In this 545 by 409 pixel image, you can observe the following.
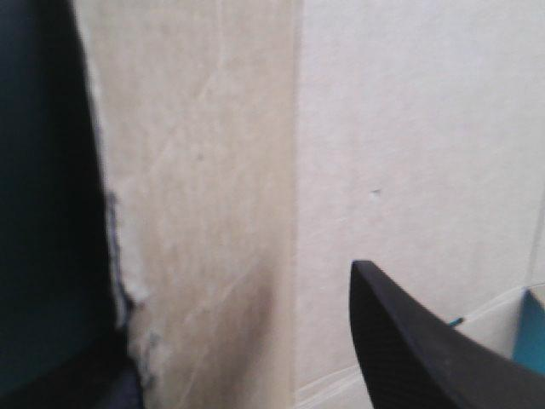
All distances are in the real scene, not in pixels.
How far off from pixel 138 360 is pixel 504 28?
212 mm

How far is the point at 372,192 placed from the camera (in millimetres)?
186

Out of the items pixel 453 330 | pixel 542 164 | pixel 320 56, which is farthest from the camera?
pixel 542 164

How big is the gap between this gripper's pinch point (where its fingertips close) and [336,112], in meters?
0.078

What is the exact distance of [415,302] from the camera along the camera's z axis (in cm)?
9.2

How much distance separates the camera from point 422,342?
0.076 m

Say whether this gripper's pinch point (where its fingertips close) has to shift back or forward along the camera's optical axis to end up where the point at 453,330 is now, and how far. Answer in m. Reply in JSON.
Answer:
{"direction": "back", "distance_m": 0.039}

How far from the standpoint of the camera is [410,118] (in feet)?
0.603

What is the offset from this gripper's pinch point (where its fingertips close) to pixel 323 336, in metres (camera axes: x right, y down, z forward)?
(0.023, 0.039, 0.075)

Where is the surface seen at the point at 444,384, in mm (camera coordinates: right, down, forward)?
(26, 30, 62)

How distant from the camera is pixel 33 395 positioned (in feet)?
0.205

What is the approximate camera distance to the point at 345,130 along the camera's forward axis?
6.64 inches

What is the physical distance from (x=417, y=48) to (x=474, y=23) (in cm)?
3.8

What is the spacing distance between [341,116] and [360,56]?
23 millimetres

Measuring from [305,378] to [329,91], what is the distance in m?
0.131

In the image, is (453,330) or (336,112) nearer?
(453,330)

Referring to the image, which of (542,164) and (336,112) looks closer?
(336,112)

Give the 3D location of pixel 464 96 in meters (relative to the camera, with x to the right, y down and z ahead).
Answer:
(0.091, -0.041, 0.199)

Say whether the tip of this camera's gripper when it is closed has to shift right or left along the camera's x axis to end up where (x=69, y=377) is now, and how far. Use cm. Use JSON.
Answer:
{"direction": "left", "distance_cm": 3.4}

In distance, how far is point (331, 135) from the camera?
16.6 cm

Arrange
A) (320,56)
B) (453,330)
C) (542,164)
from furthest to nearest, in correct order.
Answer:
(542,164) > (320,56) > (453,330)

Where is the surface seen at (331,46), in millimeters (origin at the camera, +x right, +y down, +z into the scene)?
(23, -50, 154)

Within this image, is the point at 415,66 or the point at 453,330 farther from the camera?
the point at 415,66

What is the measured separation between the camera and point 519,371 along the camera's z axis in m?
0.066

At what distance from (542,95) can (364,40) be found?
0.132 meters

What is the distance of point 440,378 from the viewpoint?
0.211 feet
